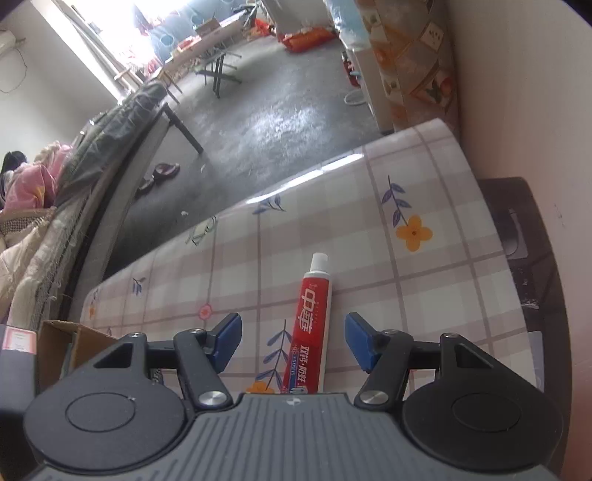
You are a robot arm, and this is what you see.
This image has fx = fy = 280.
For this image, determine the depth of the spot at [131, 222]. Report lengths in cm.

138.9 cm.

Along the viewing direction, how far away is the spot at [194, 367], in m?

0.069 m.

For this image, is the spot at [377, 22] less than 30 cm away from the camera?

No.

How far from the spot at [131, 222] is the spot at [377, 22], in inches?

59.7 in.

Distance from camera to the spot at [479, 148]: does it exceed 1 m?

No.

